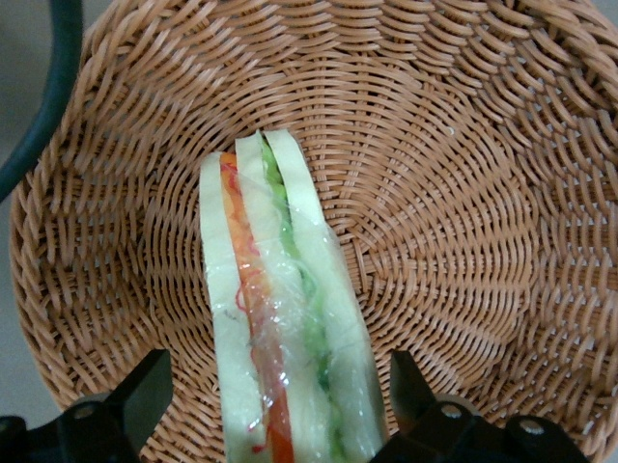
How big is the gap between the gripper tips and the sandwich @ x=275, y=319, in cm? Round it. 5 centimetres
